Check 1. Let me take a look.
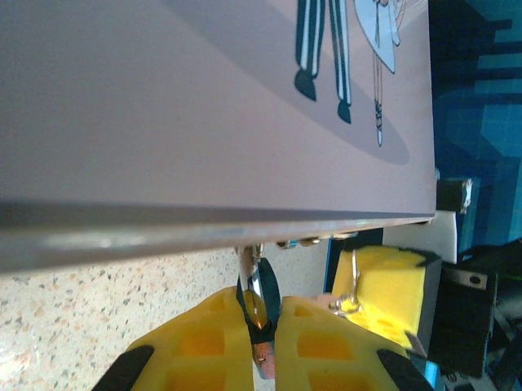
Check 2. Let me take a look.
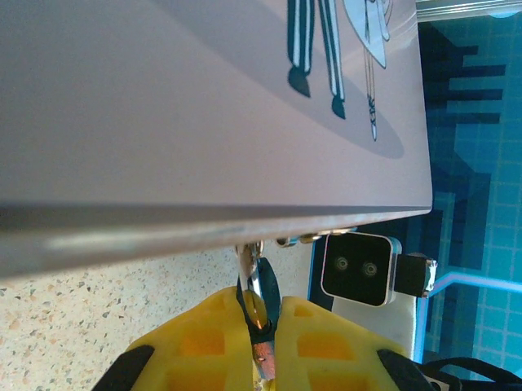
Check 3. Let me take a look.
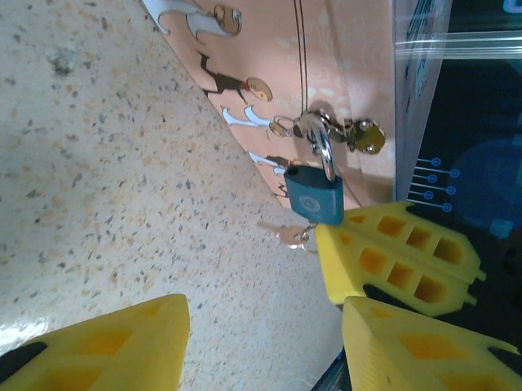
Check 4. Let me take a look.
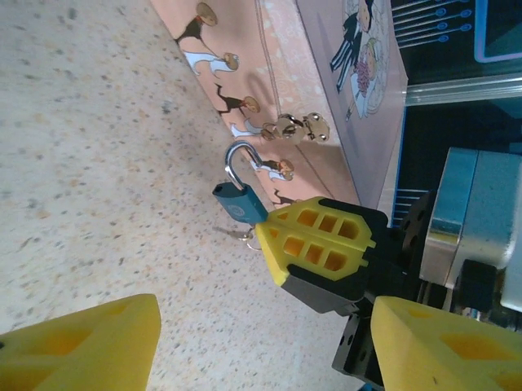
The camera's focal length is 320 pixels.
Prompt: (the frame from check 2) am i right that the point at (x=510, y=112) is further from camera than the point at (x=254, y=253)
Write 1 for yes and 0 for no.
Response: 1

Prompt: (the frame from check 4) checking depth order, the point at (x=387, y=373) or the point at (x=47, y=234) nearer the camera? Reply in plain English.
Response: Between the point at (x=47, y=234) and the point at (x=387, y=373), the nearer to the camera turns out to be the point at (x=387, y=373).

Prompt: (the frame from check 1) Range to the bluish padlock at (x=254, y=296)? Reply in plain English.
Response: The distance from the camera to the bluish padlock at (x=254, y=296) is 3.2 in.

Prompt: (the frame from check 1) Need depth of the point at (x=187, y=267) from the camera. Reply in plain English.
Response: The point at (x=187, y=267) is at a depth of 8.7 in.

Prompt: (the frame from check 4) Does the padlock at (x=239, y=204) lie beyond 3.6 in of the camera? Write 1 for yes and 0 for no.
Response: 1

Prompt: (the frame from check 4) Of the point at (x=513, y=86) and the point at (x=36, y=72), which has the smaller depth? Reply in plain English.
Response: Between the point at (x=513, y=86) and the point at (x=36, y=72), the one that comes first in depth is the point at (x=36, y=72).

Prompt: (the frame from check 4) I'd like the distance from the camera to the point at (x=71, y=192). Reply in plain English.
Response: The distance from the camera to the point at (x=71, y=192) is 5.9 in.

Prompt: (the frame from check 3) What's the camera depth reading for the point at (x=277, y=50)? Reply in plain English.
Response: The camera is separated from the point at (x=277, y=50) by 3.9 in.

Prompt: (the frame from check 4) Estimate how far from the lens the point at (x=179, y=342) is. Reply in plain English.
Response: Looking through the camera, the point at (x=179, y=342) is about 8.4 in away.

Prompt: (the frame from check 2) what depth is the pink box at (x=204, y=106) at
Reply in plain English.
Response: The camera depth at the pink box at (x=204, y=106) is 2.3 in.

